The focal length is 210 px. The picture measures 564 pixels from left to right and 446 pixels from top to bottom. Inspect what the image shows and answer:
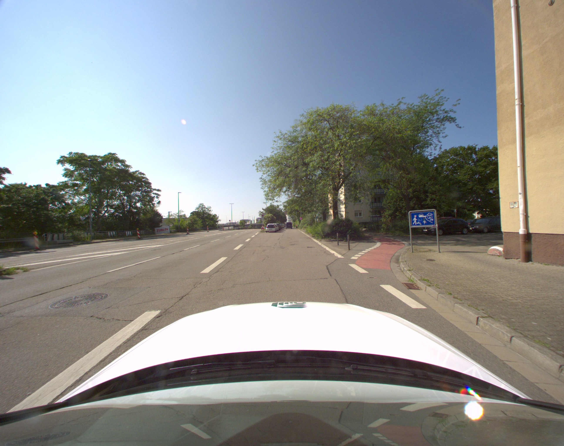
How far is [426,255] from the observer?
28.4 feet

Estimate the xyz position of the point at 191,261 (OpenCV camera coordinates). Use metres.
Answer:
(-3.78, 1.56, 8.46)

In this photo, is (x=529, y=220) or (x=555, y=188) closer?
(x=555, y=188)

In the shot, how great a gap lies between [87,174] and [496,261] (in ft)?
154

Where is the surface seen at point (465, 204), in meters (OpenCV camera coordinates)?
(18.60, -1.80, 21.80)

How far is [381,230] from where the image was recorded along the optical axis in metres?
24.9

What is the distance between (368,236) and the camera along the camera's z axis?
19430 millimetres

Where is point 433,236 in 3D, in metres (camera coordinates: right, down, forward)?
(12.97, 1.29, 18.48)

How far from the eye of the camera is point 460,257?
24.2ft

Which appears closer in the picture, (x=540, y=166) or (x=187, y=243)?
(x=540, y=166)

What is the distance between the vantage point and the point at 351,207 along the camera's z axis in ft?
138

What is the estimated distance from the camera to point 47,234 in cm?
2270

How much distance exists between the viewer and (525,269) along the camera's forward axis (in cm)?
531

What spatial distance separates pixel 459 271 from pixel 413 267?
109 centimetres

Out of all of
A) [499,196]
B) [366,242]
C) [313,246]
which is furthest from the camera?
[366,242]

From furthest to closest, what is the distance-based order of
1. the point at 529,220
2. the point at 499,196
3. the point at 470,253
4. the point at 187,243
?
1. the point at 187,243
2. the point at 470,253
3. the point at 499,196
4. the point at 529,220

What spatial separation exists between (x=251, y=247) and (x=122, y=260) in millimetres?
6424

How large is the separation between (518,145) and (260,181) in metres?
18.3

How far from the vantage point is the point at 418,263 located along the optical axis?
6910 mm

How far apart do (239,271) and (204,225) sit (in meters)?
75.4

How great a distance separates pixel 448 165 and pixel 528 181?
42022mm

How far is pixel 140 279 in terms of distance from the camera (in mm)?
5775

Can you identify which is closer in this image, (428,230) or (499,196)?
(499,196)
